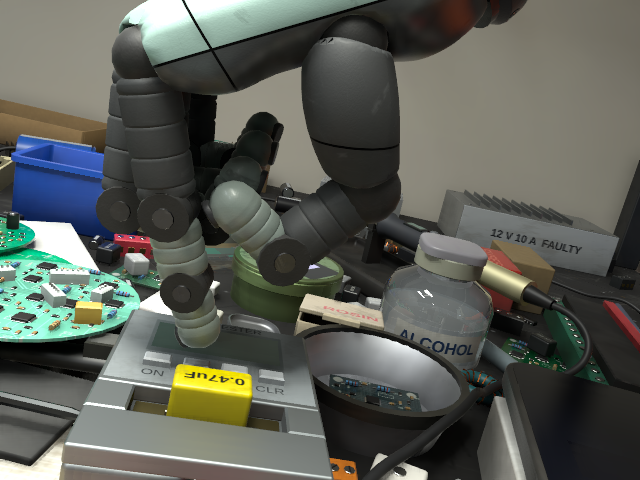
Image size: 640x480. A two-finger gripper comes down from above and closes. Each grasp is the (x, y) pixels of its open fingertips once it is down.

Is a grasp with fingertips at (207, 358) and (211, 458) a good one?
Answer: Yes

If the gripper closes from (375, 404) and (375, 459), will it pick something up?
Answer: No

